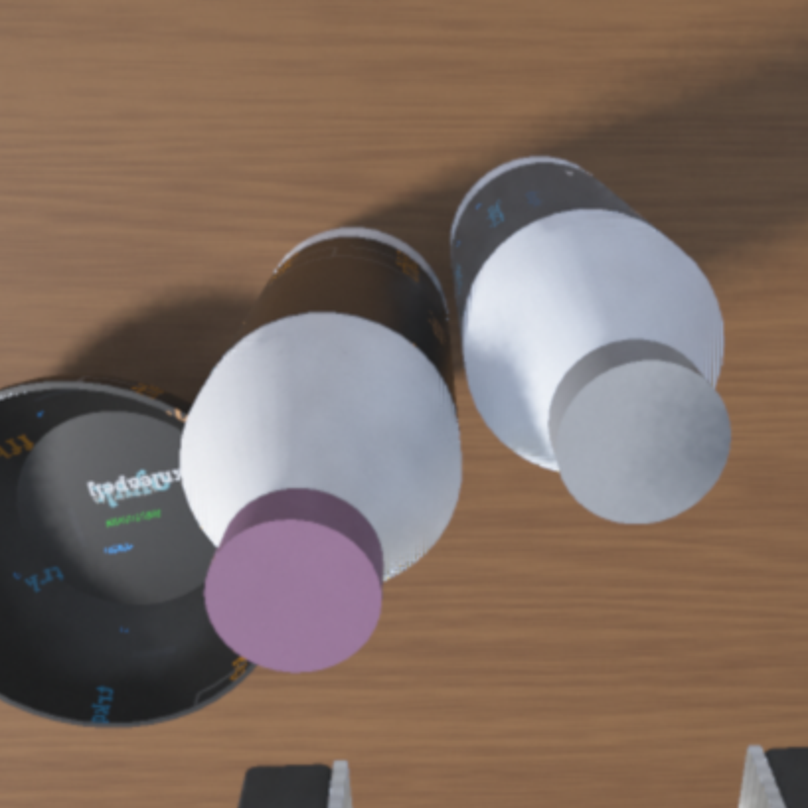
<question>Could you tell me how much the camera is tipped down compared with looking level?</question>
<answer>About 71°.</answer>
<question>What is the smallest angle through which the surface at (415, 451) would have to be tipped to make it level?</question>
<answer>About 64°.</answer>
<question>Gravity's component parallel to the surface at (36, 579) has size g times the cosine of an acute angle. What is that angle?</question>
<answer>About 47°.</answer>
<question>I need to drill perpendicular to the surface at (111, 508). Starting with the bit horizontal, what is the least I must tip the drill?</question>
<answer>About 90°.</answer>
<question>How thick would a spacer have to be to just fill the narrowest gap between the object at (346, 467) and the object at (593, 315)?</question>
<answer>About 0.6cm.</answer>
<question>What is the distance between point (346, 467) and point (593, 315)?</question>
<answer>About 5.5cm.</answer>
